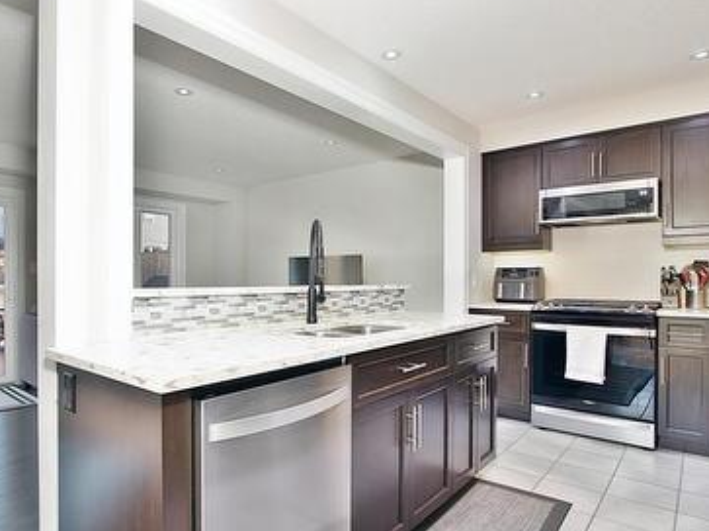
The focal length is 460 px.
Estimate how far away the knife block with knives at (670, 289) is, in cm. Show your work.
Endpoints: (671, 265), (671, 308)
Actual size ≈ 32.8 cm
Apparent size = 308 - 265 = 43 px
Distance from the camera = focal length × actual size / apparent size = 460 × 32.8 / 43 = 350.9 cm
